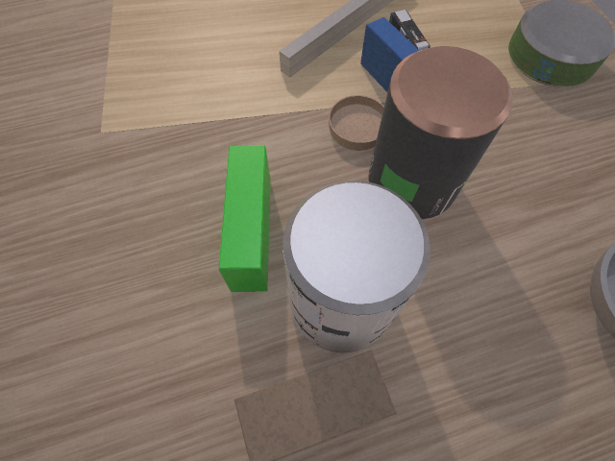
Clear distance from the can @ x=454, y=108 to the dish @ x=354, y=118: 0.8 cm
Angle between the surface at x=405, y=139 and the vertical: 0°
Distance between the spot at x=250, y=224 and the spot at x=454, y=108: 14.5 cm
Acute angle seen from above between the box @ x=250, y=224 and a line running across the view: 89°
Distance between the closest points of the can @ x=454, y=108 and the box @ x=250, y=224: 8.2 cm
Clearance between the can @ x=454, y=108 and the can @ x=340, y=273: 4.7 cm
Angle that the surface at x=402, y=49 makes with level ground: 0°
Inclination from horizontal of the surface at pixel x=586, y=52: 2°
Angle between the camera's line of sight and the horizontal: 64°
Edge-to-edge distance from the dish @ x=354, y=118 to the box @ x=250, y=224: 6.8 cm
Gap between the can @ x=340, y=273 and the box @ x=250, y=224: 1.8 cm
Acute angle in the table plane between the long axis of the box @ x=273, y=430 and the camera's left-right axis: 19°
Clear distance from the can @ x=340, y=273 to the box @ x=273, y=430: 0.7 cm
